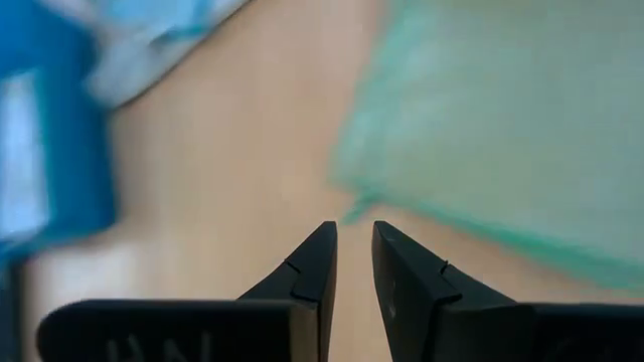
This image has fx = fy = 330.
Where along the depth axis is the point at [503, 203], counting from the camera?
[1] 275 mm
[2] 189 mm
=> 2
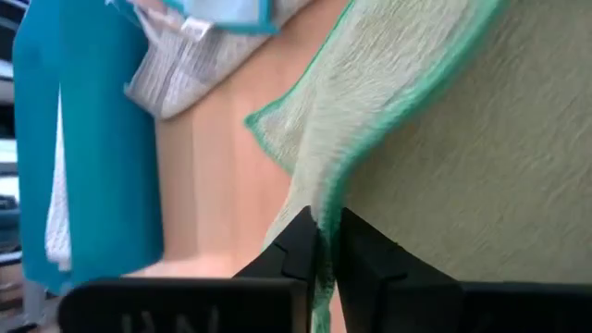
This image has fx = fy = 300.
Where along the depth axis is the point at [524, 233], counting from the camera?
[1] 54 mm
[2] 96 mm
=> 2
